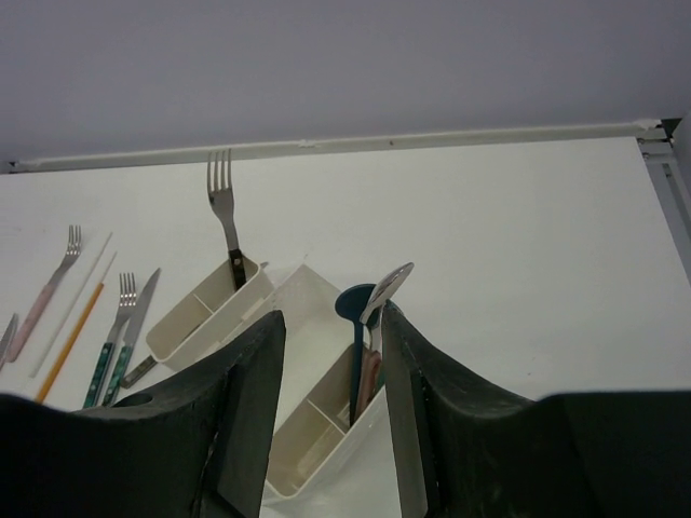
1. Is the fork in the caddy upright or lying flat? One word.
Upright
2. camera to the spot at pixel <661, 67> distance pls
21.4 in
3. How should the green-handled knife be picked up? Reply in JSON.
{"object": "green-handled knife", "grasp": "handle", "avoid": "blade edge", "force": "firm"}
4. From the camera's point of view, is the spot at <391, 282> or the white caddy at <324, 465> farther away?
the white caddy
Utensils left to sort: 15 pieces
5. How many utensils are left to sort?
There are 15 pieces left to sort.
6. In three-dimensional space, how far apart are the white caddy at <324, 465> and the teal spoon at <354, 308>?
4.6 in
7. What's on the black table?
The table is actually white, and it has cutlery, thin sticks and a caddy on it.
